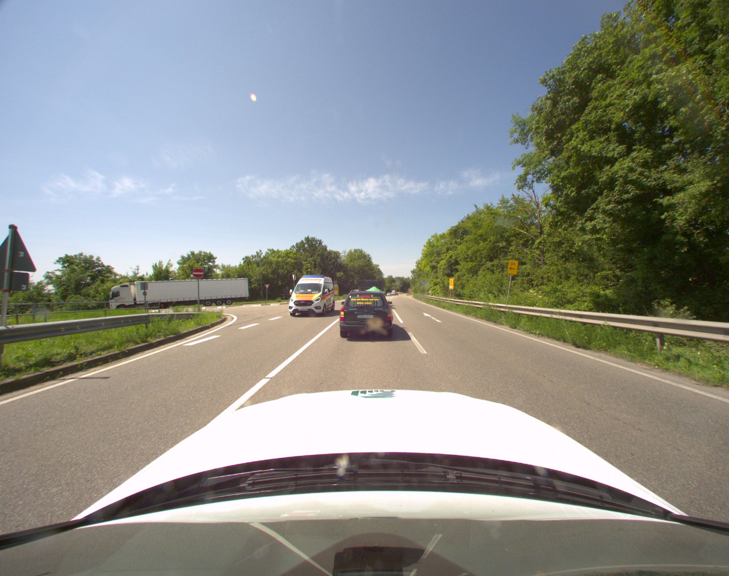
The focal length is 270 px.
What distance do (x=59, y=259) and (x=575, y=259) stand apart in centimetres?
6800

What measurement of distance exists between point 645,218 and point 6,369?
51.8ft

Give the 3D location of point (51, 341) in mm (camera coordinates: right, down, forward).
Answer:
(-7467, 1273, 6395)

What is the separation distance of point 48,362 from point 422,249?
5528 cm

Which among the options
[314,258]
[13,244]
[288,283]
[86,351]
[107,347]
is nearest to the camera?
[13,244]

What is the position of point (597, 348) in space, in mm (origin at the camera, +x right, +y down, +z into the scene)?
(5401, 1445, 6463)

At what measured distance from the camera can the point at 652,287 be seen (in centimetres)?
888

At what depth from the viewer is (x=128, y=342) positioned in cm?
710

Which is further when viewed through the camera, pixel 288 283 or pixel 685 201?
pixel 288 283

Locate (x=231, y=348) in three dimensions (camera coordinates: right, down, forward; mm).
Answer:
(-3579, 1588, 7088)

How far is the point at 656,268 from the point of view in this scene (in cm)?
874

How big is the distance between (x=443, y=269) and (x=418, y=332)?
28.4 metres

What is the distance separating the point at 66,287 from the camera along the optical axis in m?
43.8

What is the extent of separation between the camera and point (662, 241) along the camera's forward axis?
935cm

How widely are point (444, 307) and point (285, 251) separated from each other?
50.7m

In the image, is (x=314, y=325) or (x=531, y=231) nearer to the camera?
(x=314, y=325)

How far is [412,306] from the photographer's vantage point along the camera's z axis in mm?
23027

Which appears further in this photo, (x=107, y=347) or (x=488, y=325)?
(x=488, y=325)

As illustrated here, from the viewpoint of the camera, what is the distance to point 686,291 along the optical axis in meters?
9.17

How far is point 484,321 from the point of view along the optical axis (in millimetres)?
12314

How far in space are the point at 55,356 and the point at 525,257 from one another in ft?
72.1

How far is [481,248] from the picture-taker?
2180 cm

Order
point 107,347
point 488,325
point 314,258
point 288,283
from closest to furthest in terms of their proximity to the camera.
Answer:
point 107,347
point 488,325
point 288,283
point 314,258
